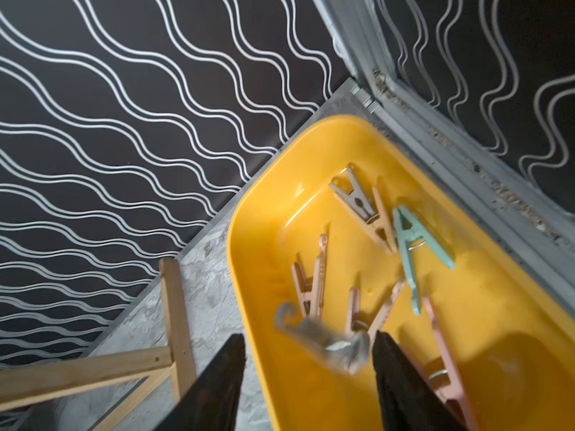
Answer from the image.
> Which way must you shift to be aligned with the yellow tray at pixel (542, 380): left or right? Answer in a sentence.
To center on the yellow tray at pixel (542, 380), the arm must translate right.
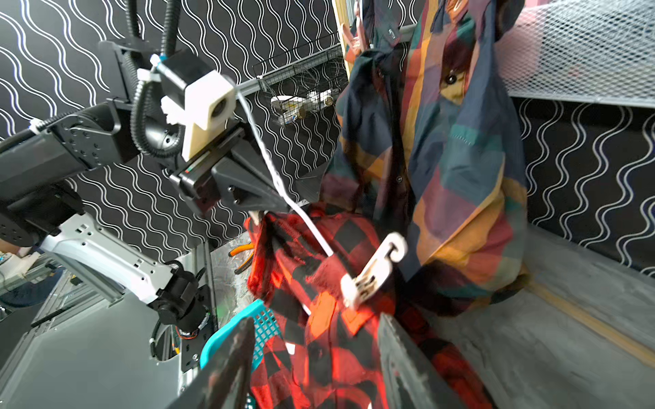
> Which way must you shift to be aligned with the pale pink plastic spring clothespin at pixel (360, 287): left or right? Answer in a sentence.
To center on the pale pink plastic spring clothespin at pixel (360, 287), the arm must translate right.
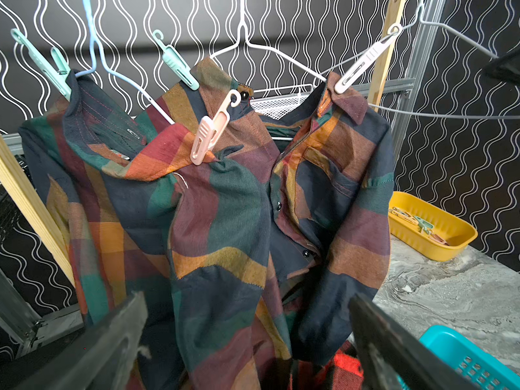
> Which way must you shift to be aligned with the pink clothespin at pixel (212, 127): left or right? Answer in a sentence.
To center on the pink clothespin at pixel (212, 127), the arm must translate left.
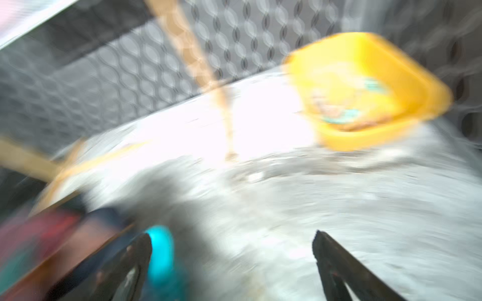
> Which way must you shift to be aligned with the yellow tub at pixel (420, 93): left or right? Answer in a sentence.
To center on the yellow tub at pixel (420, 93), the arm must translate right.
